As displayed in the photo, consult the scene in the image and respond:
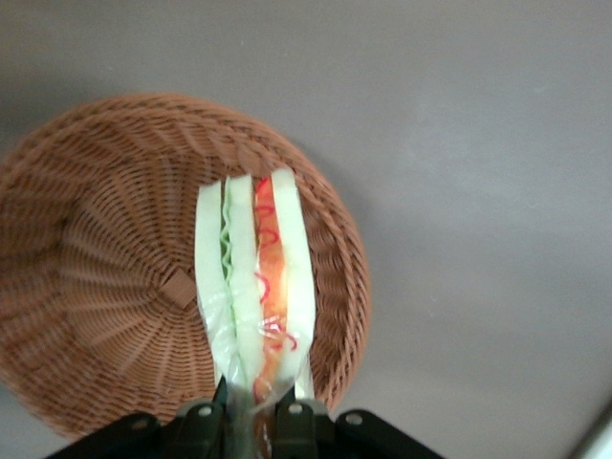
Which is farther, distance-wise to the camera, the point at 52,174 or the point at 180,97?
the point at 52,174

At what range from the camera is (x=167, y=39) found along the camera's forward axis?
268 mm

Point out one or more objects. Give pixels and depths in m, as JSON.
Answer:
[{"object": "sandwich", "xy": [251, 278], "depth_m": 0.134}, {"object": "basket", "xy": [105, 239], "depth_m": 0.286}]

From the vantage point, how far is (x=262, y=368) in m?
0.127

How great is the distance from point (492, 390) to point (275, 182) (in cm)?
30.9

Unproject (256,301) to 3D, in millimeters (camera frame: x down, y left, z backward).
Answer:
(24, 18, -132)

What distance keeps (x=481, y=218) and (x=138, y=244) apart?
27.3 centimetres

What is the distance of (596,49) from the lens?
26.8cm

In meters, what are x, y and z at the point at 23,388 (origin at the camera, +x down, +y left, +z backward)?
(0.118, 0.217, -0.282)

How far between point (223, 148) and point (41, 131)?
115 millimetres

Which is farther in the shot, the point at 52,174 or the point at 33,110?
the point at 33,110

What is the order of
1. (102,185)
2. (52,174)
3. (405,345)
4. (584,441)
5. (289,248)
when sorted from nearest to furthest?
(289,248), (52,174), (102,185), (405,345), (584,441)

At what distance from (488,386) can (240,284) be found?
303mm

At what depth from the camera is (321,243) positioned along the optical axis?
0.875 ft

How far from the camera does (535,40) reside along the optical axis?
10.49 inches

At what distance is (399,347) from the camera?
0.328 metres

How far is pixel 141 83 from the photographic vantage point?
10.84 inches

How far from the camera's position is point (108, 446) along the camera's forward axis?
95 millimetres
